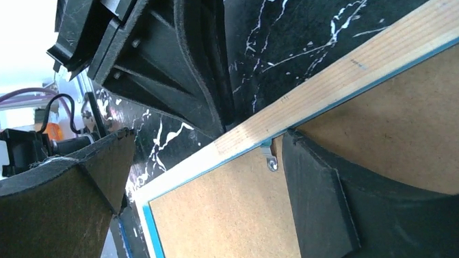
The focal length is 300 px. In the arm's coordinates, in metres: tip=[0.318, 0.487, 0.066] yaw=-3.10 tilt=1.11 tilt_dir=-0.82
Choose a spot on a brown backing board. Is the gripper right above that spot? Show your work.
Brown backing board: at (421, 129)
Spot straight below the gripper: (247, 126)
Offset right in the image ~ 0.083 m
Offset up in the image ~ 0.012 m
Image right, in the arm's axes = (cos(yaw), sin(yaw)) = (cos(-3.10), sin(-3.10)) = (-0.999, -0.042)
Image up, in the arm's axes = (-sin(yaw), cos(yaw)) = (0.042, -0.999)
Move = offset right * image right + offset up * image up = 0.083 * (-0.999, -0.042) + 0.012 * (0.042, -0.999) = (-0.082, -0.015) m
Goal = tip + move = (0.318, 0.487) + (-0.082, -0.015) = (0.236, 0.472) m
Distance to move = sqrt((-0.082)**2 + (-0.015)**2) = 0.083 m
Lined up (within 0.02 m)? 0.083 >= 0.02, so no
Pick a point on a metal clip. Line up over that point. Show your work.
Metal clip: at (268, 152)
Spot straight below the gripper: (247, 126)
Offset right in the image ~ 0.005 m
Offset up in the image ~ -0.015 m
Image right, in the arm's axes = (cos(yaw), sin(yaw)) = (cos(-3.10), sin(-3.10)) = (-0.999, -0.042)
Image up, in the arm's axes = (-sin(yaw), cos(yaw)) = (0.042, -0.999)
Move = offset right * image right + offset up * image up = 0.005 * (-0.999, -0.042) + (-0.015) * (0.042, -0.999) = (-0.006, 0.015) m
Goal = tip + move = (0.318, 0.487) + (-0.006, 0.015) = (0.312, 0.502) m
Distance to move = sqrt((-0.006)**2 + 0.015**2) = 0.016 m
Lined up before the move (within 0.02 m)? 0.016 < 0.02, so yes
